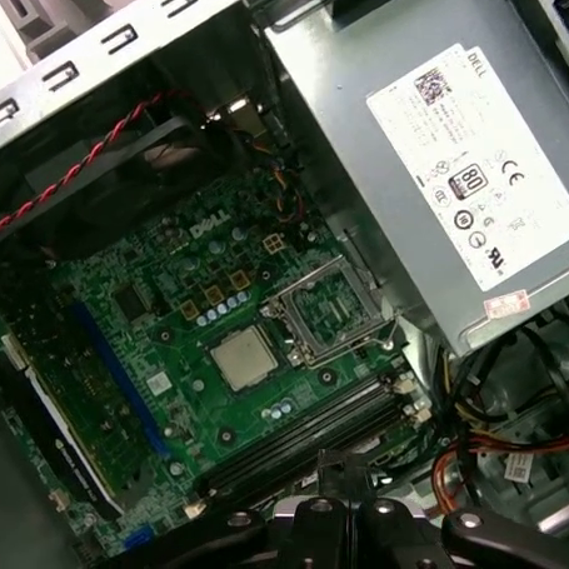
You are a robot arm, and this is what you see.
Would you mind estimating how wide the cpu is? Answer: around 33 mm
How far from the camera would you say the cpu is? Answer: around 310 mm
